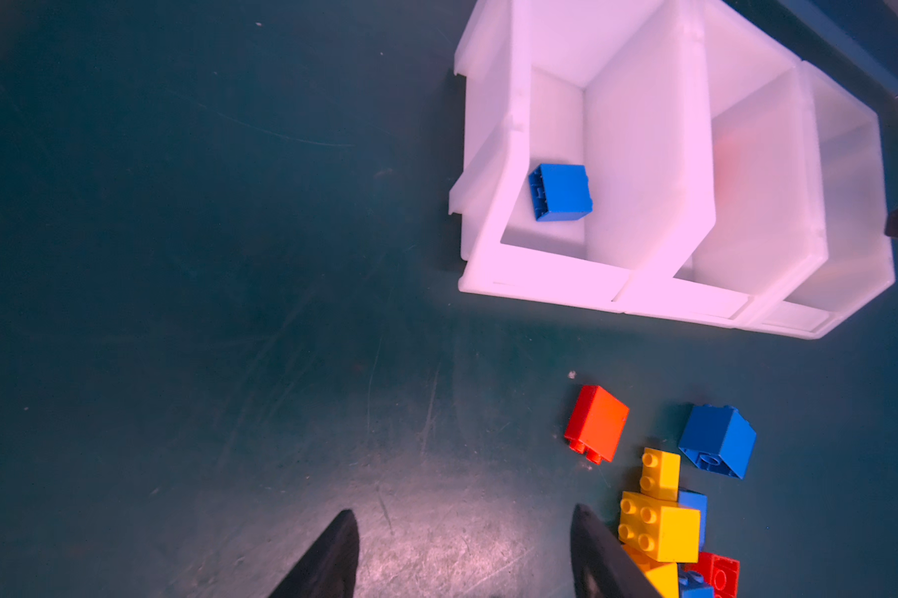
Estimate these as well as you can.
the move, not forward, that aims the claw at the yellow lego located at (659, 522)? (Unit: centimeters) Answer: right by 12.7 centimeters, down by 11.8 centimeters
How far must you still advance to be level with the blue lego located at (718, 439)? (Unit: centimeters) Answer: roughly 12.1 centimeters
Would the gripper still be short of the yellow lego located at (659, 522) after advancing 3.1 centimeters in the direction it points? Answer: yes
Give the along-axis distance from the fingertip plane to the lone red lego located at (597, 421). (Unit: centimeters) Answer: roughly 10.7 centimeters
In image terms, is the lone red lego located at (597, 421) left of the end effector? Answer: no
